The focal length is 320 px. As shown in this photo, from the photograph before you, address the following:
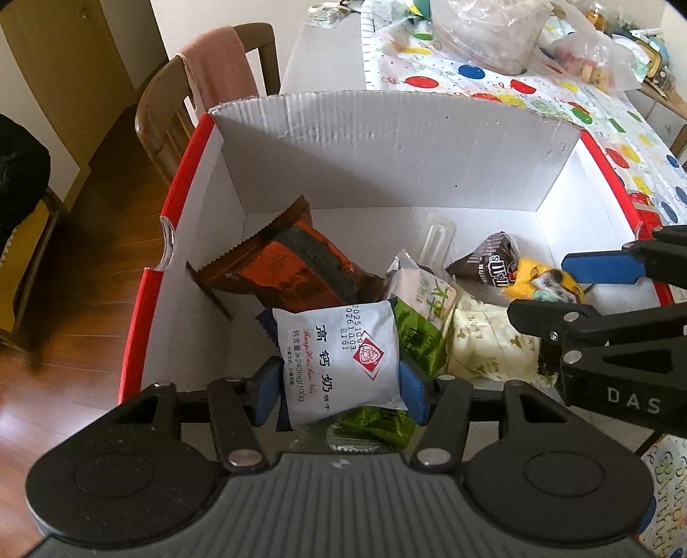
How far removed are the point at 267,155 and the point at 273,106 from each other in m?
0.037

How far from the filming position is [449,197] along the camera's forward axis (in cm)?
23.7

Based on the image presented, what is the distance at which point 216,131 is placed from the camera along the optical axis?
0.556 feet

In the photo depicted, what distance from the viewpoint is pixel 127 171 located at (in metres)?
1.320

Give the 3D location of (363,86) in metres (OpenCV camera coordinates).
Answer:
(0.028, -0.247, 0.344)

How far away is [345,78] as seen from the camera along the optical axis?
0.357 metres

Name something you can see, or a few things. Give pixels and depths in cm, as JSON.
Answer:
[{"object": "pink towel", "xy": [219, 69], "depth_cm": 46.1}, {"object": "white cardboard box", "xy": [387, 146], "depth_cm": 19.7}, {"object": "pale blue biscuit packet", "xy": [339, 361], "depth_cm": 13.1}, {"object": "cream packet", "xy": [490, 344], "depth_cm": 15.9}, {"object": "brown-orange bag", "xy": [296, 266], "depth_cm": 16.1}]

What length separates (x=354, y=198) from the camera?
0.237 m

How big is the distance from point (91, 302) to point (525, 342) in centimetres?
138.7

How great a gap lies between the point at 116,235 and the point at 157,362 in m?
1.385

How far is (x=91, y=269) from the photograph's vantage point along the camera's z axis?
1.070 metres

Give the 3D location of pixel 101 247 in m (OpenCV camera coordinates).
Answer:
(-1.045, -0.166, 1.116)

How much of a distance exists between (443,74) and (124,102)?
7.488ft

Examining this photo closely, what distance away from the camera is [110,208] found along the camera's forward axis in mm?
1211

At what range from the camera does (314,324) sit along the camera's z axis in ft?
0.445

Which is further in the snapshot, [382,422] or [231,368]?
[231,368]

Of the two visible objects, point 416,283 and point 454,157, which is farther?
point 454,157

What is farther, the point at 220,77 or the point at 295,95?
the point at 220,77
